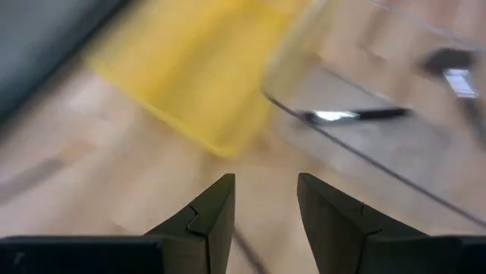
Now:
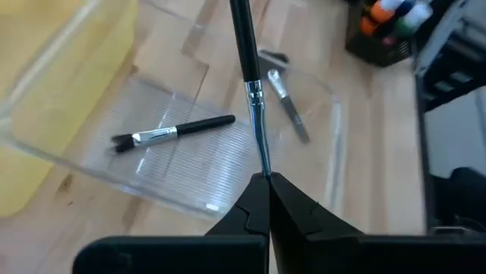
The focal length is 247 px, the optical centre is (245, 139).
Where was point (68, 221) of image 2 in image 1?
[265, 173]
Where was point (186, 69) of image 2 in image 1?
[363, 61]
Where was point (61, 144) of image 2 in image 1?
[265, 113]
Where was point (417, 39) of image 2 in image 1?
out of view
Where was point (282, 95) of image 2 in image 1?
[468, 94]
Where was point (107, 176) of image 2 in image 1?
[294, 144]
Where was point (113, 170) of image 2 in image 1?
[299, 141]
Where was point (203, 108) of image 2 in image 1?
[378, 98]
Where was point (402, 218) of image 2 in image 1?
out of view
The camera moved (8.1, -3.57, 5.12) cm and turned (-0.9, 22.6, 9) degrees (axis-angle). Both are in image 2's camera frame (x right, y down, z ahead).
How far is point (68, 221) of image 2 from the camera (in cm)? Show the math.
Match in image 1: (265, 173)
Lens distortion: small
Without the rotation = (265, 173) rotated by (0.9, -22.6, -9) degrees = (171, 175)
Parallax in x = 171 - 68 = 103 px
Pixels from centre = 171 - 245 = -74 px
Depth = (focal length * move right - pixels from centre * move ahead) / parallax = (247 * 8.1 - (-74) * 5.12) / 103 = (2000.7 - (-378.88)) / 103 = 2379.58 / 103 = 23.1 cm
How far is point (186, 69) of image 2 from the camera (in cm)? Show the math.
Match in image 1: (363, 61)
Lens distortion: small
Without the rotation = (363, 61) rotated by (0.9, -22.6, -9) degrees = (246, 55)
Parallax in x = 246 - 186 = 60 px
Pixels from centre = 246 - 245 = 1 px
Depth = (focal length * move right - pixels from centre * move ahead) / parallax = (247 * 8.1 - 1 * 5.12) / 60 = (2000.7 - 5.12) / 60 = 1995.58 / 60 = 33.3 cm
